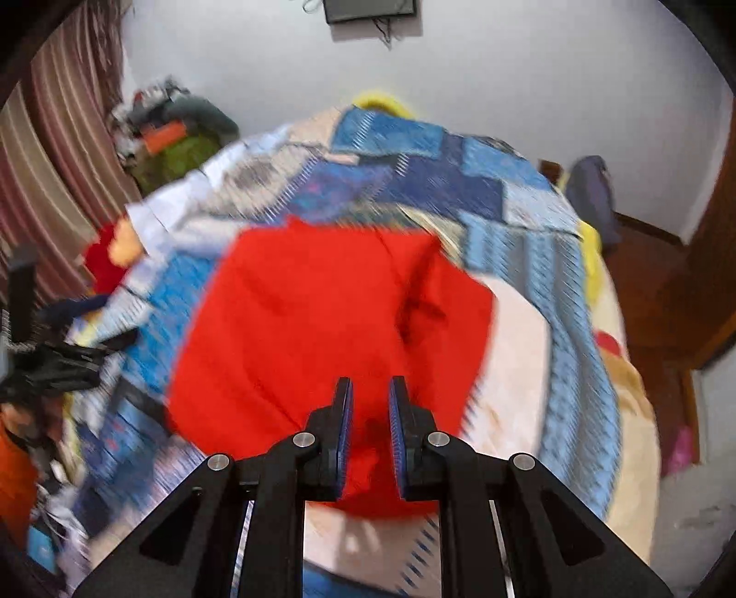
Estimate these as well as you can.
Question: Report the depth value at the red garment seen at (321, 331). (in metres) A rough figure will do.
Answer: 0.21

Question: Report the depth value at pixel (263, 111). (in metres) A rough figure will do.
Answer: 1.22

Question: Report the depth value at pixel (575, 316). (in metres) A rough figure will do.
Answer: 0.27

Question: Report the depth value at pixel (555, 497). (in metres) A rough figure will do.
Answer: 0.05

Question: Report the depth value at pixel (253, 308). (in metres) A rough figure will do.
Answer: 0.24

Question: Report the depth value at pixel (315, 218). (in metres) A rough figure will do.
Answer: 0.39

